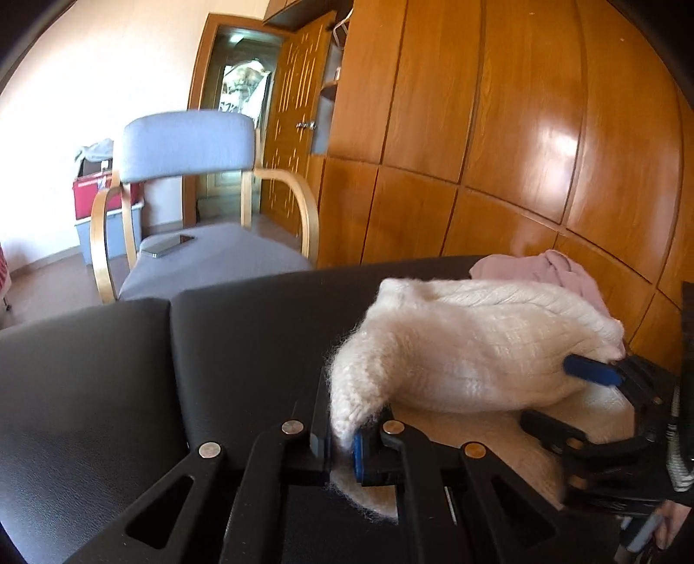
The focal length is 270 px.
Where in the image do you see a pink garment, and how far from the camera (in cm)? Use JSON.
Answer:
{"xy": [538, 269], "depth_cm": 37.3}

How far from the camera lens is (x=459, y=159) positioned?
0.733 m

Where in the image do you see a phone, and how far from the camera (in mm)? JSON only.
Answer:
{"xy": [169, 247], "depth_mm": 588}

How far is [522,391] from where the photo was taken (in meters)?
0.144

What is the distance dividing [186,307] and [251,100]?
3.817 metres

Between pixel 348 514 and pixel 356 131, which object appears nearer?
pixel 348 514

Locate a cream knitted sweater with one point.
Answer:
(469, 347)

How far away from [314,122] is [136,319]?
1926mm

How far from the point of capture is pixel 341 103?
3.431ft

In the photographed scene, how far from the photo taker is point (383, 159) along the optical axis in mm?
978

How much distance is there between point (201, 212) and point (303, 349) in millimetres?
2750

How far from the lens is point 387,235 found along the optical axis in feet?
3.522

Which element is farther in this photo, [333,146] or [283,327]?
[333,146]

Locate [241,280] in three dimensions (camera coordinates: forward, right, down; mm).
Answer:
(338, -134, -29)

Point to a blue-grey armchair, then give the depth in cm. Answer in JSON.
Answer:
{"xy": [187, 173], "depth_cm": 66.2}

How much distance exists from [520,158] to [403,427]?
2.788ft

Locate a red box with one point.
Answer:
(90,195)

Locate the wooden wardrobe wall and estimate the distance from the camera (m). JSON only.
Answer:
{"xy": [520, 152], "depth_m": 0.562}

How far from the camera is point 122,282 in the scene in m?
1.202

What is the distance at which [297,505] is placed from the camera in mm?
124

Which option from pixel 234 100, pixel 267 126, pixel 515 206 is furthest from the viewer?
pixel 234 100

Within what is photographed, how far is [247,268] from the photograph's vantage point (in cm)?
54.9

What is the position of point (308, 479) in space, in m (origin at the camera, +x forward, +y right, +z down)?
(0.066, -0.010, 0.052)
